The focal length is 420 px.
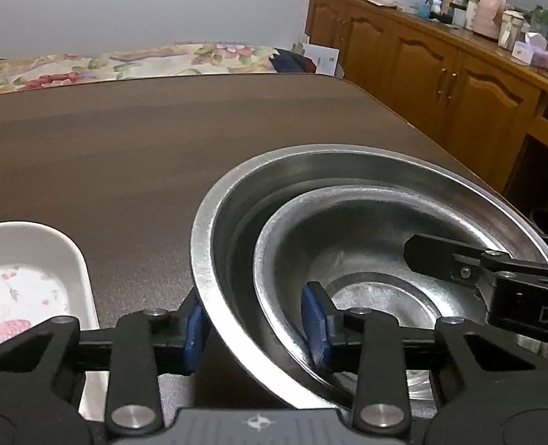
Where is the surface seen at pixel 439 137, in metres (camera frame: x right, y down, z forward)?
(0.630, -0.315, 1.496)

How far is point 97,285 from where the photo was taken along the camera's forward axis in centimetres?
20.1

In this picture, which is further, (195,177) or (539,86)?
(539,86)

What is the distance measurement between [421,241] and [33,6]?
7.104ft

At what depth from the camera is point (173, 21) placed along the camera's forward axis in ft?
6.486

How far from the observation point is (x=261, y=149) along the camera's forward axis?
1.115ft

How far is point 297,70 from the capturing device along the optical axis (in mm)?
1419

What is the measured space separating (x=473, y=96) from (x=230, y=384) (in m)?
1.431

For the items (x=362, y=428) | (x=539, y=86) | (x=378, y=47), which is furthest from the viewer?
(x=378, y=47)

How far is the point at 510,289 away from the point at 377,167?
10.7 cm

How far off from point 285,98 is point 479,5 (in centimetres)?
149.2

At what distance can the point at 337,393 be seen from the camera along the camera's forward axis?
0.119 metres

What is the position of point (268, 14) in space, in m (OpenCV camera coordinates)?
(-0.027, -1.154, 2.151)

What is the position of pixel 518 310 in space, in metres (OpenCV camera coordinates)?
(0.092, 0.034, 0.137)

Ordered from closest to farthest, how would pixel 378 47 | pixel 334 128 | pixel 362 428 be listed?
1. pixel 362 428
2. pixel 334 128
3. pixel 378 47

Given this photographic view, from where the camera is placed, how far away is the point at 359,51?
186.3 cm

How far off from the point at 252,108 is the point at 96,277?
0.829 ft

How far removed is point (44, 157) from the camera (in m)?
0.285

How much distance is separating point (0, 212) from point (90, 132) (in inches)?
4.72

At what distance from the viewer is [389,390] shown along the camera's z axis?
0.070 metres

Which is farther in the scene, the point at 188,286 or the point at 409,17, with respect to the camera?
the point at 409,17

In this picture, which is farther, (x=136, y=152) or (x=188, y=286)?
(x=136, y=152)

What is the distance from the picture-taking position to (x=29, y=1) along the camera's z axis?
5.229ft
